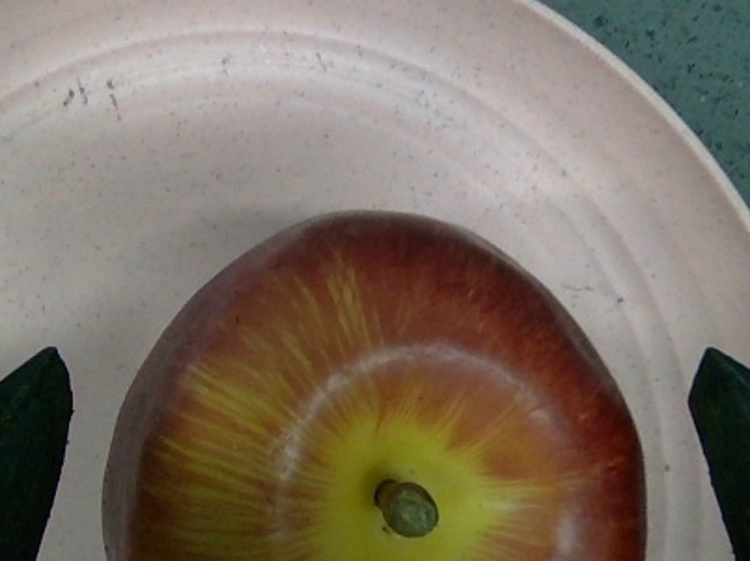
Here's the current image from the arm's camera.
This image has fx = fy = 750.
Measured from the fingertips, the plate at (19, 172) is 10.1 centimeters away.
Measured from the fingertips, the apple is 1.6 centimeters away.
